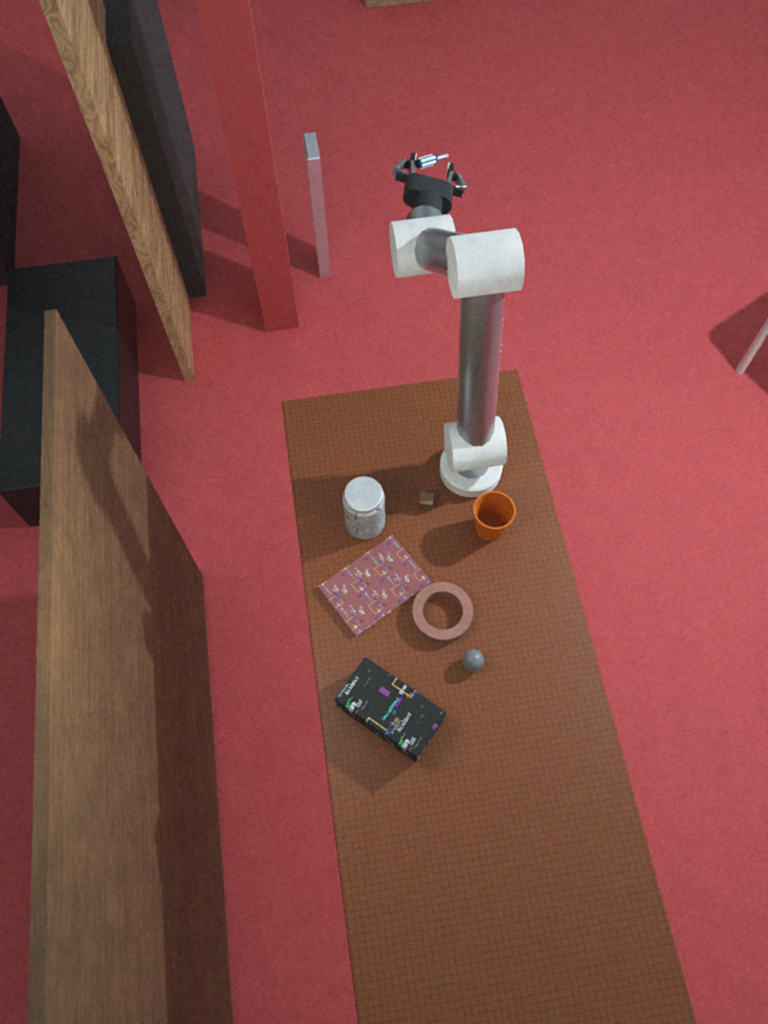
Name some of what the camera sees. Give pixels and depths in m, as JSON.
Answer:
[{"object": "cup", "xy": [493, 514], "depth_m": 1.680}, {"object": "jar", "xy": [364, 507], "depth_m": 1.555}]

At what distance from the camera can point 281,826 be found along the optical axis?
229.8cm

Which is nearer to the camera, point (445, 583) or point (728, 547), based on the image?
point (445, 583)

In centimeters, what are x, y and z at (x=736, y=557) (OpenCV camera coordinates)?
(110.2, 14.2, 263.2)

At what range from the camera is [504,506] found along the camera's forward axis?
1.64 metres

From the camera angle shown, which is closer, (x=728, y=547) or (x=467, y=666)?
(x=467, y=666)

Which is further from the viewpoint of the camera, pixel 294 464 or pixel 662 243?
pixel 662 243

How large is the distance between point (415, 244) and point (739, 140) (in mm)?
2652

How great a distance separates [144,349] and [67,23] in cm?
130.2

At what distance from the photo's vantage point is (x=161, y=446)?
111.13 inches

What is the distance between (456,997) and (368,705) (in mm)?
472

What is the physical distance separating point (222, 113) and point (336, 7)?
204.8cm

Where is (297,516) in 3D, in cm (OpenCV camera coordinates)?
(-17.4, 0.9, 169.2)

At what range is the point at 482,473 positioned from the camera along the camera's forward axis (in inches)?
66.12

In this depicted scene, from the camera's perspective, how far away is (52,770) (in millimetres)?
1145

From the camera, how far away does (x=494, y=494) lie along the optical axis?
1625 mm

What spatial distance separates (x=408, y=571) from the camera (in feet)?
5.34

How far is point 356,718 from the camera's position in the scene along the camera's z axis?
1.50 metres
